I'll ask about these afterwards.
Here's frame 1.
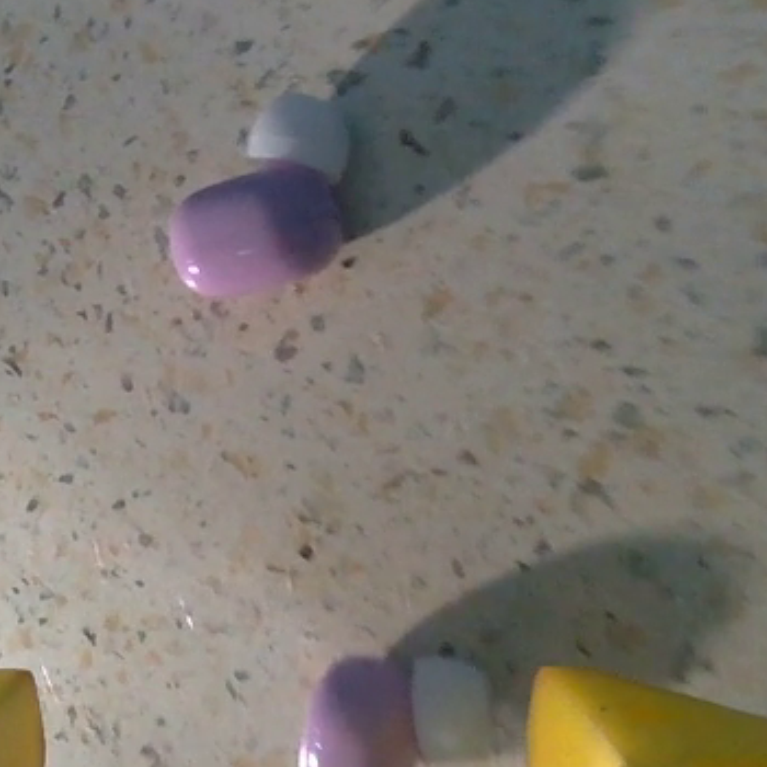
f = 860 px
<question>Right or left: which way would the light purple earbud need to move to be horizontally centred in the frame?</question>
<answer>Right</answer>
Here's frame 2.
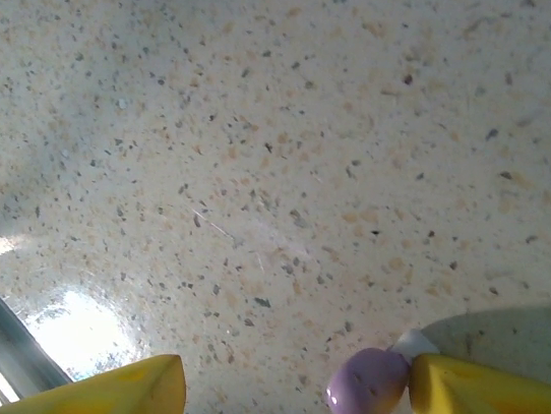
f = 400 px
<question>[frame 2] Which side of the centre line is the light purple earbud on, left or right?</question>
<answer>Right</answer>
